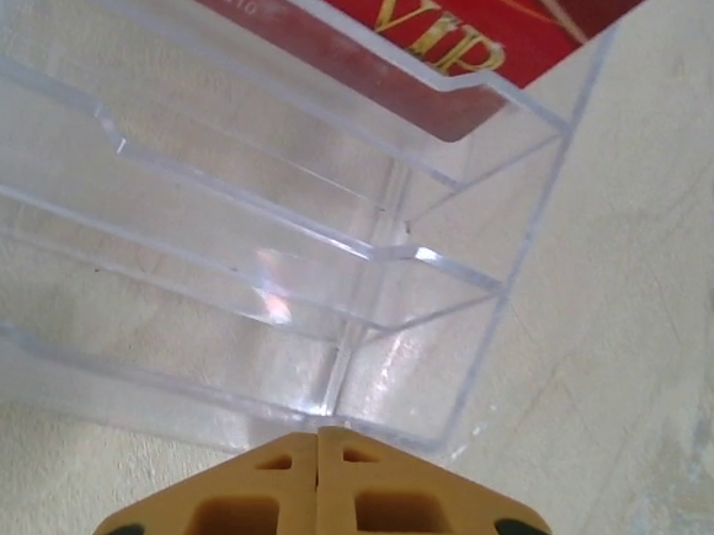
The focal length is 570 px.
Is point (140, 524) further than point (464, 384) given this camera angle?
No

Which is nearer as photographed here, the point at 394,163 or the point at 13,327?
the point at 13,327

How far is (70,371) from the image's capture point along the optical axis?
0.118 m

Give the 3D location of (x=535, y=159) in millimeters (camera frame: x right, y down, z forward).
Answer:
(58, -35, 188)

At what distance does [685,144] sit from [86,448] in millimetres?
234

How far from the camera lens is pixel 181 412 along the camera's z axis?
13.1 cm

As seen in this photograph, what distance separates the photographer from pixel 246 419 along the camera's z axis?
0.139 m

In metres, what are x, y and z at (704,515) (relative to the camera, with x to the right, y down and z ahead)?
(0.136, 0.097, 0.236)

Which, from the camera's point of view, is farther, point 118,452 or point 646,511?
point 646,511

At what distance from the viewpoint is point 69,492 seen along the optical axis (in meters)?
0.119

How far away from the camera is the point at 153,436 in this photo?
128mm

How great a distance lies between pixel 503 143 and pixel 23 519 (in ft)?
0.533

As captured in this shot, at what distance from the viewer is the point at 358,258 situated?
6.09 inches

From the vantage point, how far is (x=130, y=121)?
124 millimetres

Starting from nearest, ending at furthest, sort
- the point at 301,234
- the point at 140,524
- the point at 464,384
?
the point at 140,524 → the point at 301,234 → the point at 464,384

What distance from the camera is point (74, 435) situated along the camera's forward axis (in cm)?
11.9

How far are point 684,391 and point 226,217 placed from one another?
193 millimetres

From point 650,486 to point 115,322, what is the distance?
0.657ft

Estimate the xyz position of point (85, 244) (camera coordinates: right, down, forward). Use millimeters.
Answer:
(-59, -5, 119)

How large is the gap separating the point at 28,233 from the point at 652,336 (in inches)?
8.27

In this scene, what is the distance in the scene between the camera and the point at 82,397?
0.120m

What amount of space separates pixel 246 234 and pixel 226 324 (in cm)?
2.3

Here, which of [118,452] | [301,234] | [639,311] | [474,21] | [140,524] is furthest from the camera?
[639,311]
